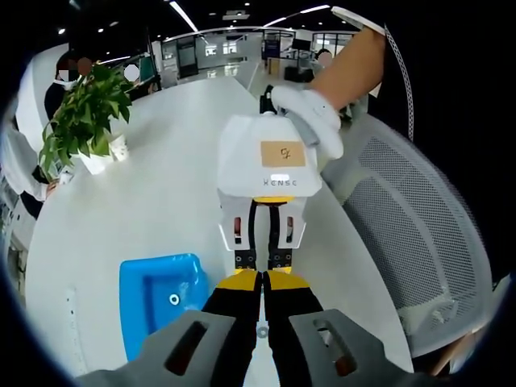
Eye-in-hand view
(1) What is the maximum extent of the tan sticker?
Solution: ~2.5 cm
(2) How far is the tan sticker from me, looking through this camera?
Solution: ~9.6 cm
